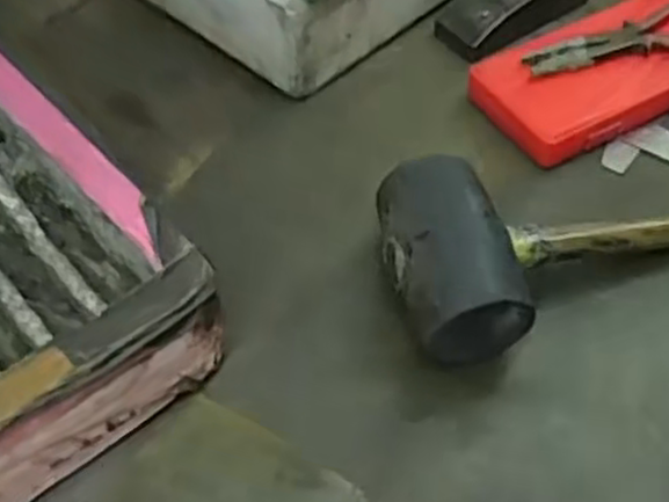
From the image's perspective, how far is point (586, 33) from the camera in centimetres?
66.4

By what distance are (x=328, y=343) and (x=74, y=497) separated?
0.560ft

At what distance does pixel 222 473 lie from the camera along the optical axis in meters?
0.487

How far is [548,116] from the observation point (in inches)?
24.67

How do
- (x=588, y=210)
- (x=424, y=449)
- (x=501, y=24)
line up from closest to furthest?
(x=424, y=449) < (x=588, y=210) < (x=501, y=24)

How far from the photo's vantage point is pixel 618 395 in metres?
0.513

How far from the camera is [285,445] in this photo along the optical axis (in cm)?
49.6

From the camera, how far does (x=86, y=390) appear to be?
1.443 feet

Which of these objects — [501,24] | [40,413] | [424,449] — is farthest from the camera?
[501,24]

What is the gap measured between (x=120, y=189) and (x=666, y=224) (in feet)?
1.102

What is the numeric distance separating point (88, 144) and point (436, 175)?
0.682 ft

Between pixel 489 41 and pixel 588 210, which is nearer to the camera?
pixel 588 210

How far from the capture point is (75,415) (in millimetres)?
451

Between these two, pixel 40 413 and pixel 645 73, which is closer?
pixel 40 413

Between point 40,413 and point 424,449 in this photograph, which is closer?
point 40,413

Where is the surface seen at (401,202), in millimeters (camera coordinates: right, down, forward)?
(40, -29, 533)

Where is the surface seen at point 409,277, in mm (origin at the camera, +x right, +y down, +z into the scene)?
(43, 15, 508)

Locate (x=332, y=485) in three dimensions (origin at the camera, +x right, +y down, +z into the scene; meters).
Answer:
(-0.001, 0.126, 0.478)

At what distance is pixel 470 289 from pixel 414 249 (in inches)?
1.89

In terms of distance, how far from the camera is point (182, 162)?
666 millimetres

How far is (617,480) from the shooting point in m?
0.477

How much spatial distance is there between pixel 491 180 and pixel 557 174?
0.047 m

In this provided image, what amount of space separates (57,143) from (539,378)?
320mm
